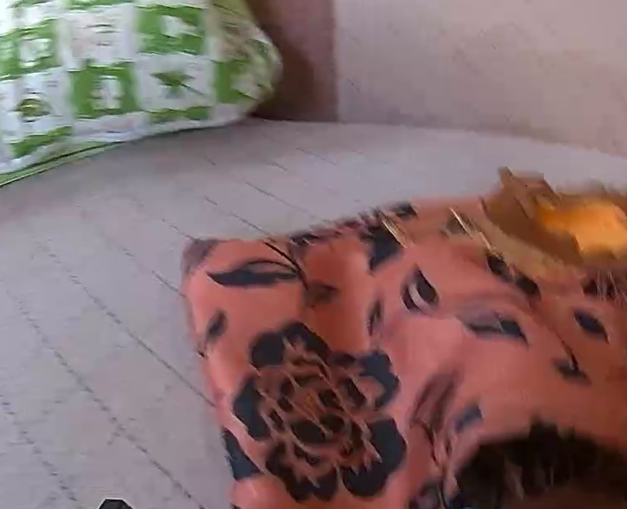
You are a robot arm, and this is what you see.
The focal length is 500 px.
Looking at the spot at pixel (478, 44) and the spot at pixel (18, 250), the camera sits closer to the spot at pixel (18, 250).
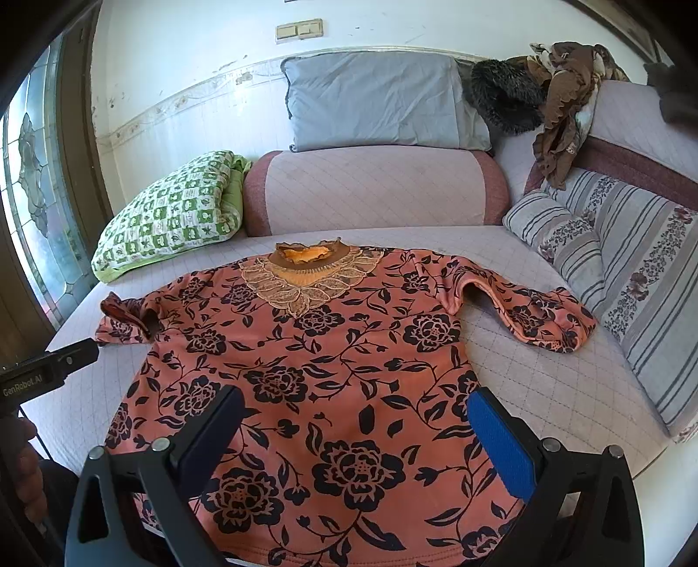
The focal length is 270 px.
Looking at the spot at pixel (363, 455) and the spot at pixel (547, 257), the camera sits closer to the spot at pixel (363, 455).
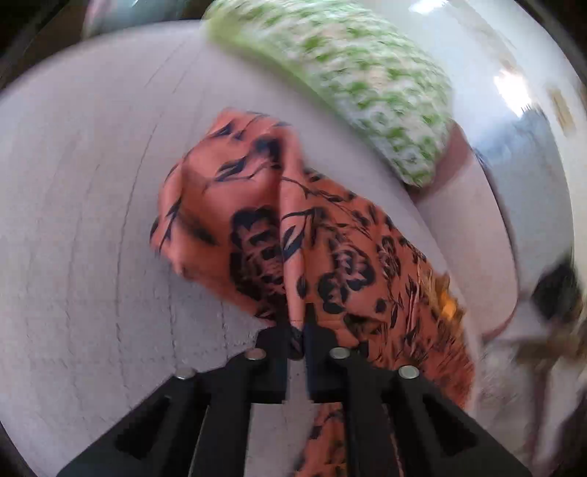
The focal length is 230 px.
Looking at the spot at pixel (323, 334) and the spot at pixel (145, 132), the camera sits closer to the spot at pixel (323, 334).
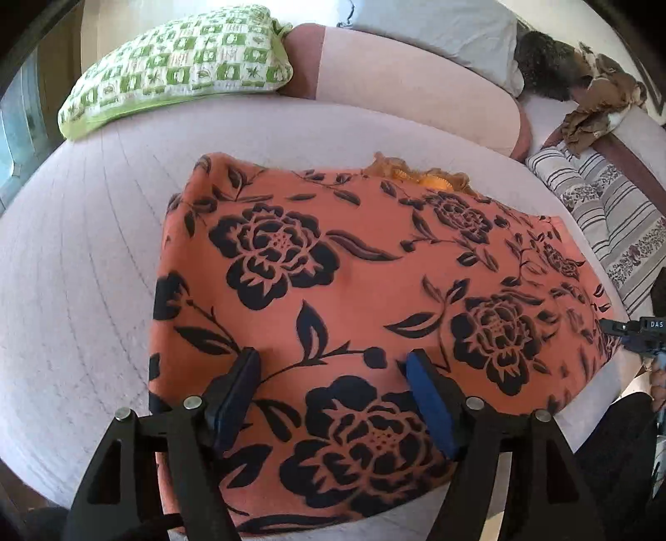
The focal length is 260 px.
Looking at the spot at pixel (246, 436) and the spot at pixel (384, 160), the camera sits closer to the spot at pixel (246, 436).
